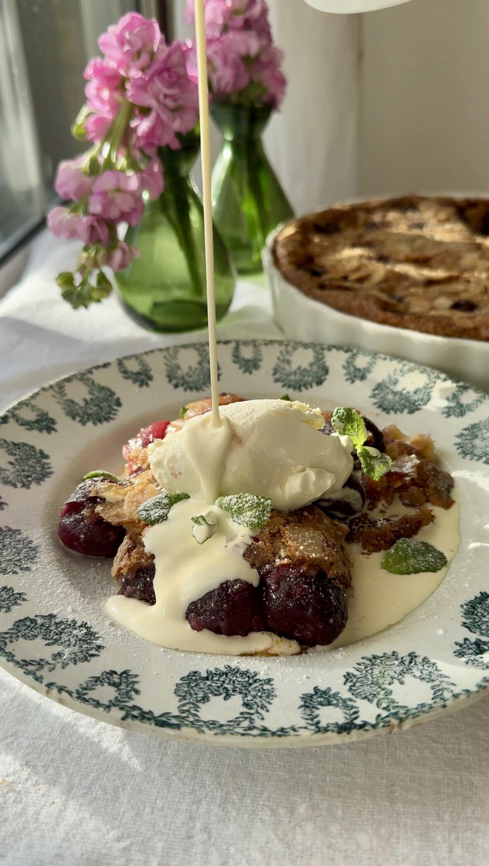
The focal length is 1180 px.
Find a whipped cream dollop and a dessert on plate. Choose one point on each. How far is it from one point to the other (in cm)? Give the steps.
Whipped cream dollop: at (259, 454), depth ≈ 43.9 cm
Dessert on plate: at (267, 526), depth ≈ 42.0 cm
Difference in the image plane ≈ 2.5 cm
Depth difference = 43.9 - 42.0 = 1.9 cm
Straight-line distance = √(difference in the image plane² + depth difference²) = √(2.5² + 1.9²) = 3.1 cm
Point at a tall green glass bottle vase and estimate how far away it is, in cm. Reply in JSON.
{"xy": [173, 254], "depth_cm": 59.8}
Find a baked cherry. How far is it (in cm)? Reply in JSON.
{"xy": [302, 605], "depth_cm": 39.4}
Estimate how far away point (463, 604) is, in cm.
40.3
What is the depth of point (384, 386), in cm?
53.2
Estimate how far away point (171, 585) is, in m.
0.411
